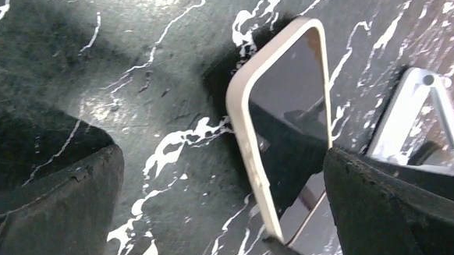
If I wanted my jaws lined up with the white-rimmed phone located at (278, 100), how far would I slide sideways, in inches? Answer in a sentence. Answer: The side offset from the fingertips to the white-rimmed phone located at (278, 100) works out to 1.2 inches right.
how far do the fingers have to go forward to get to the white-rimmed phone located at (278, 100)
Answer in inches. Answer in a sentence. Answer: The gripper's remaining advance to be level with the white-rimmed phone located at (278, 100) is 1.6 inches.
